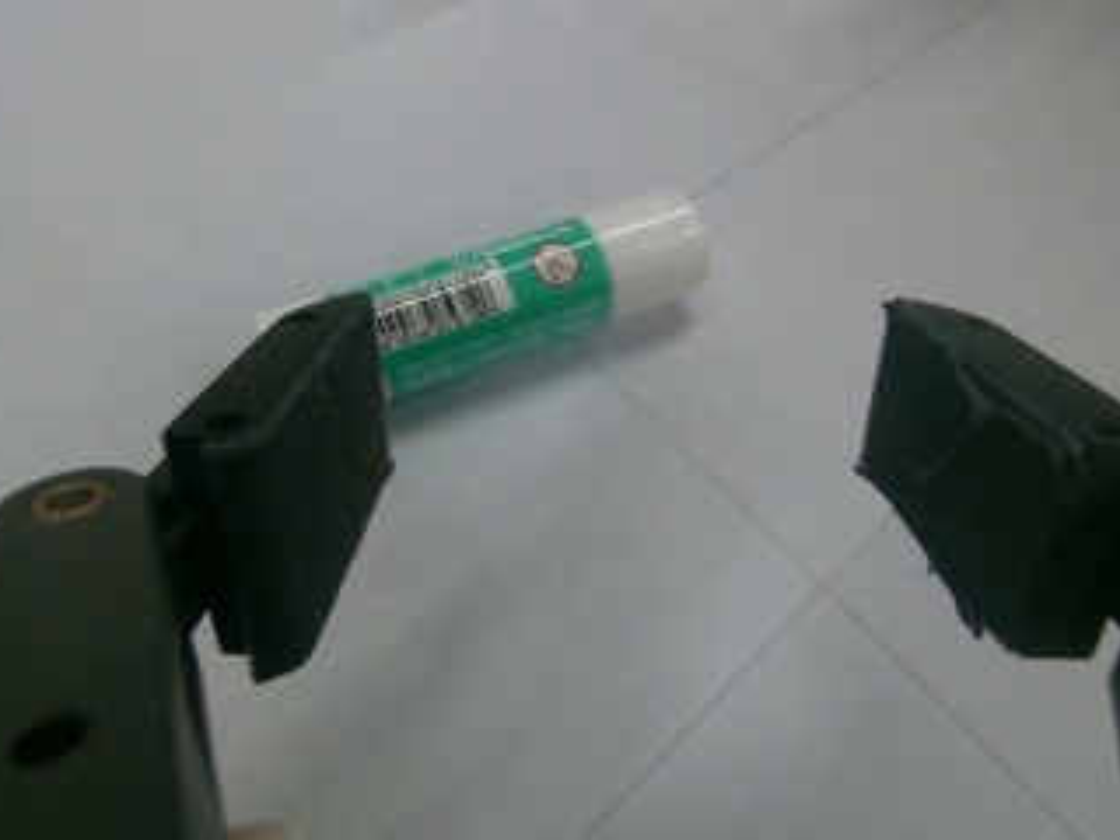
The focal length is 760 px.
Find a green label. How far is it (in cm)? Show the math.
Pixel: (488, 306)
Edge pixels: (473, 252), (507, 359)
Apparent size = √((507 − 473)² + (359 − 252)²) = 112 px
Physical size ≈ 2.3 cm
Depth = focal length × physical size ÷ apparent size = 760 × 2.3 ÷ 112 = 15.6 cm
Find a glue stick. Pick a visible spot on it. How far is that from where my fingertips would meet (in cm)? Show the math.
Where the fingertips would meet: pixel (611, 387), depth ≈ 10.8 cm
Glue stick: pixel (533, 288), depth ≈ 15.6 cm
Forward = object depth − fingertip depth = 15.6 − 10.8 = 4.8 cm
Right of the fingertips ≈ -1.4 cm
Down from the fingertips ≈ -2.2 cm
Total distance = √(forward² + right² + down²) = √(4.8² + (-1.4)² + (-2.2)²) = 5.5 cm
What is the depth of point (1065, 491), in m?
0.074
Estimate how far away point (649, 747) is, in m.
0.137
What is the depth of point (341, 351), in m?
0.094
